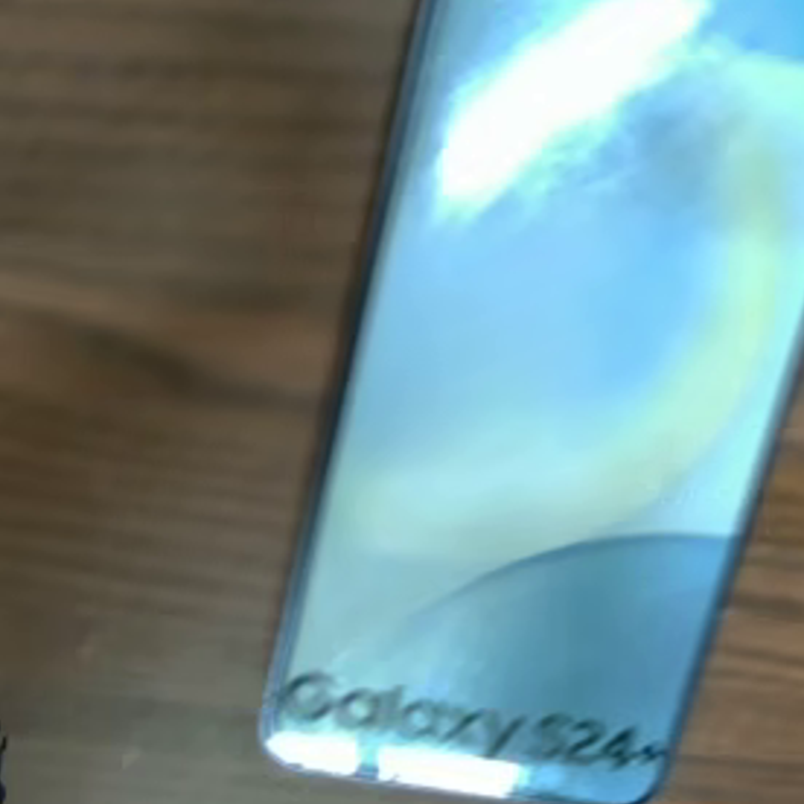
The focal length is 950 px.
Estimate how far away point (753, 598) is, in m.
0.18
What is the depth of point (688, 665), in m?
0.17
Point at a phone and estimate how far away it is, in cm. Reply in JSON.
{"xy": [665, 16], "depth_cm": 14.5}
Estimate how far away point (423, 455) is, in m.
0.16
